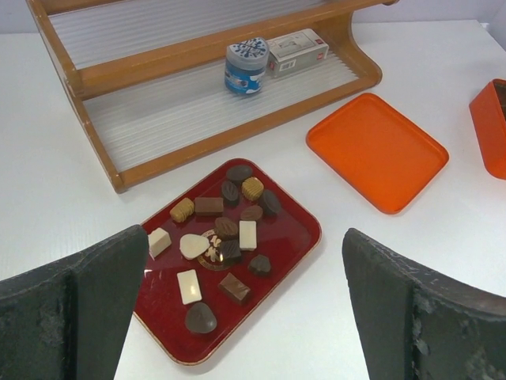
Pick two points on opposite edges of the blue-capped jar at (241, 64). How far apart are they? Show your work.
Real size ~ 6.1 cm
Edges: (225, 64), (265, 66)
Size in the image = sqrt((265 - 225)**2 + (66 - 64)**2) = 40 px
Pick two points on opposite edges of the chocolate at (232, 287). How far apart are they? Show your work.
Real size ~ 3.5 cm
Edges: (223, 279), (247, 299)
Size in the image = sqrt((247 - 223)**2 + (299 - 279)**2) = 31 px
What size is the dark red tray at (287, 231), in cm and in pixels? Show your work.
Real size ~ 23.9 cm
Edges: (143, 324), (277, 185)
Size in the image = sqrt((277 - 143)**2 + (324 - 185)**2) = 193 px
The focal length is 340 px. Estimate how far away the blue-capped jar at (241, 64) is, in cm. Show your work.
Distance = focal length * real size / size in the image = 340 * 6.1 / 40 = 51.9 cm
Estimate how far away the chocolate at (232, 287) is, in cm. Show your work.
Distance = focal length * real size / size in the image = 340 * 3.5 / 31 = 38.4 cm
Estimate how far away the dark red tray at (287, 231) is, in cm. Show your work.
Distance = focal length * real size / size in the image = 340 * 23.9 / 193 = 42.1 cm
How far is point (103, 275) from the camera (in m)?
0.11
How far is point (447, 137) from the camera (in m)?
0.60
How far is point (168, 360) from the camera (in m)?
0.36
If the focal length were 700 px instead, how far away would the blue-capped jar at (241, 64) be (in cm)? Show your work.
Distance = focal length * real size / size in the image = 700 * 6.1 / 40 = 106.8 cm
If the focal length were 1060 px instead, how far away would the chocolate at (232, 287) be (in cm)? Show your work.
Distance = focal length * real size / size in the image = 1060 * 3.5 / 31 = 119.7 cm
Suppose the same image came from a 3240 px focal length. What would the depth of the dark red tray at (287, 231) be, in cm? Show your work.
Distance = focal length * real size / size in the image = 3240 * 23.9 / 193 = 401.2 cm
